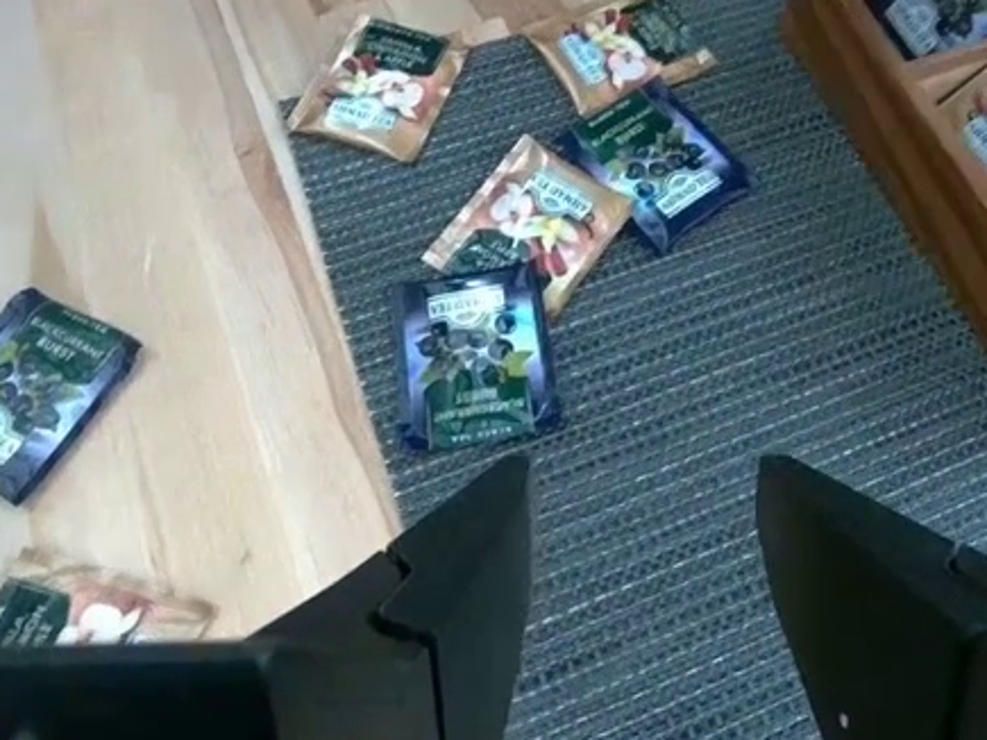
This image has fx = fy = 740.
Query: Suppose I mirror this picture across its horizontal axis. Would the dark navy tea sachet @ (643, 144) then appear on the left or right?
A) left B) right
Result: B
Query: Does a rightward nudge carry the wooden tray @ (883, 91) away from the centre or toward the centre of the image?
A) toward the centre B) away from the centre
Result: B
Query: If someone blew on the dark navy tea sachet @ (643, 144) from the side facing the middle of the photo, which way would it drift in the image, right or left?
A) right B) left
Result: A
